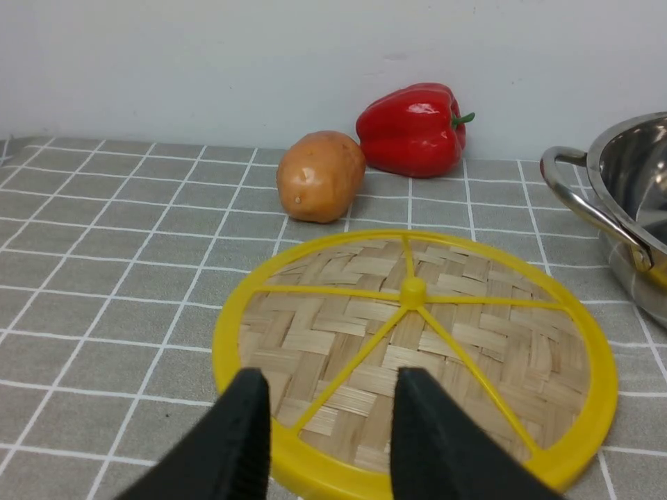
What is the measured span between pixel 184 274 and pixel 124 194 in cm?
12.5

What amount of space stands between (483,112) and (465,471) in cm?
51.7

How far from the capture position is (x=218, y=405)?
9.7 cm

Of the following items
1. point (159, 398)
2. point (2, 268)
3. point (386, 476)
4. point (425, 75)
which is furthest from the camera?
point (425, 75)

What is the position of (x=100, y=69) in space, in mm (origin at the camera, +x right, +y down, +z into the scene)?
(-207, -161, 558)

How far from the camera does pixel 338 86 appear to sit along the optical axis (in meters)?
0.56

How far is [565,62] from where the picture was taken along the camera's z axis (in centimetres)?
53.1

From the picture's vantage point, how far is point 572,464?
28.7cm

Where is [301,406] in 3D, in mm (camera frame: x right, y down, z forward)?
(-15, 76, 302)

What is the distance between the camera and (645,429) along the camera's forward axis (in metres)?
0.33

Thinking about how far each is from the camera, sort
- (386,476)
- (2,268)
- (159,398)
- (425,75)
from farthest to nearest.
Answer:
(425,75), (2,268), (159,398), (386,476)

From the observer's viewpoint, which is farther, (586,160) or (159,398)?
(586,160)

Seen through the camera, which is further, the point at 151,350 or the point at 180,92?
the point at 180,92

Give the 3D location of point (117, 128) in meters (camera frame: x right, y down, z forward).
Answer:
(-0.204, -0.115, 0.591)

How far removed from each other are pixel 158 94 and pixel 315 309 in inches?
12.51

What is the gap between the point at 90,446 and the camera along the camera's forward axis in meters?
0.30

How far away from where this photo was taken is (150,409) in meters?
0.33

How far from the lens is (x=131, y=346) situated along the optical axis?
363mm

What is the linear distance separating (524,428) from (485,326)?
6.1 cm

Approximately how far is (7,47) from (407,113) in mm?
355

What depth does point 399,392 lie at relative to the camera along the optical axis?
0.352ft

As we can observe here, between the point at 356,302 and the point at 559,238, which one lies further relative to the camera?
the point at 559,238

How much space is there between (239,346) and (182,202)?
197 mm
